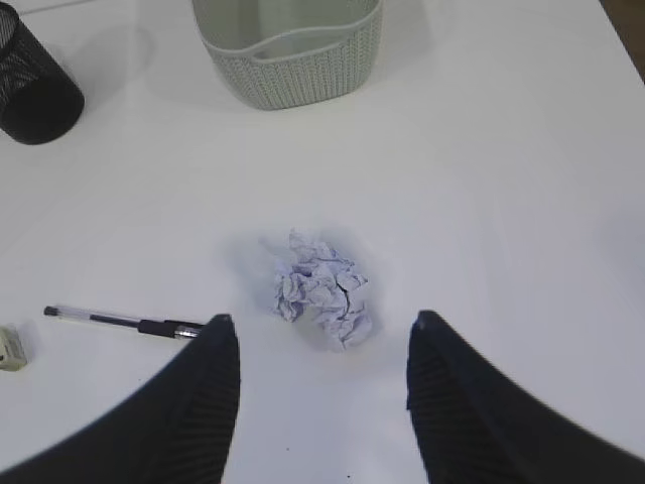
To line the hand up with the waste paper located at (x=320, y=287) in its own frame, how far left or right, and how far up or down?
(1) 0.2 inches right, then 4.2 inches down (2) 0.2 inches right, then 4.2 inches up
(1)
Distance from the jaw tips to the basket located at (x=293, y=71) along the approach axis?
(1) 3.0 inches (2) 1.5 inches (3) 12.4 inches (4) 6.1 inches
(3)
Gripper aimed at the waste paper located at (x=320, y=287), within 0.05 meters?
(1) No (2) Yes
(1)
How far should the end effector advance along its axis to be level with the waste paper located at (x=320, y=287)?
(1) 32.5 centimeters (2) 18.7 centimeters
(2)
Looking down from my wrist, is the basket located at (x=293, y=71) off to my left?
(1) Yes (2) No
(1)
